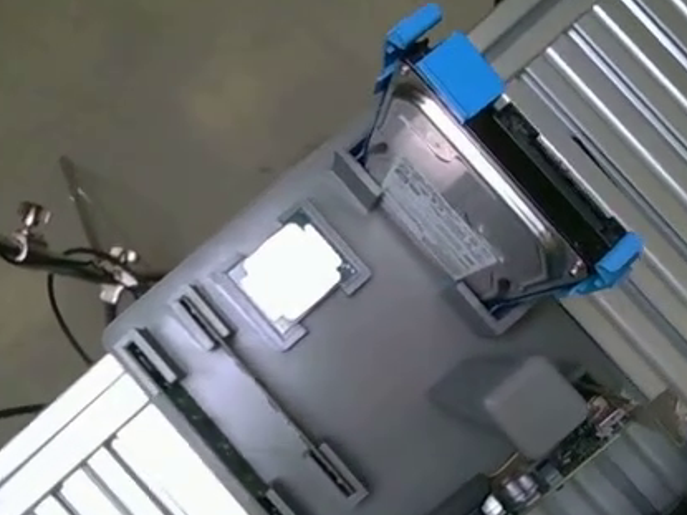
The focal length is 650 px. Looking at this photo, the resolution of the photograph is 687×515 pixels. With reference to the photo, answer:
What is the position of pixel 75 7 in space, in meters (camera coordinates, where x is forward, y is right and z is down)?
(1.297, -0.530, -0.492)

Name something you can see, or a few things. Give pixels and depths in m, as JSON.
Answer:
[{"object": "ram", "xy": [216, 433], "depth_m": 0.342}, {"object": "hard drive", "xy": [470, 201], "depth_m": 0.252}, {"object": "expansion card", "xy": [562, 464], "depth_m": 0.287}, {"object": "grey tray", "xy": [371, 371], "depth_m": 0.359}]

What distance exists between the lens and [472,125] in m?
0.225

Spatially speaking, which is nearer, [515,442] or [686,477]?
[515,442]

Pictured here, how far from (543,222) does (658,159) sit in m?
0.214

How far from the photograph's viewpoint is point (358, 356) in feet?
1.180

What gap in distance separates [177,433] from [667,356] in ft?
0.935

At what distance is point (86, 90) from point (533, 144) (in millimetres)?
1220

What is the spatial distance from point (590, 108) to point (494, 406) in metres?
0.241

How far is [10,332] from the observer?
1188mm

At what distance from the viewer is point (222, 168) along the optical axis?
1.256 meters

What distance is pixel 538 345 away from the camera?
0.367 metres

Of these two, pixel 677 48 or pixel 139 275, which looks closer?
pixel 677 48

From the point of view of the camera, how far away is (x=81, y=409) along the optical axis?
35.6 cm

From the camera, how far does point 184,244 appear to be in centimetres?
122.9

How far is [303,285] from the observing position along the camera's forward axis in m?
0.350

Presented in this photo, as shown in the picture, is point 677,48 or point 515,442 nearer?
point 515,442

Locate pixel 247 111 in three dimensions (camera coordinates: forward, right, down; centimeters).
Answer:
(127.5, -18.6, -27.9)
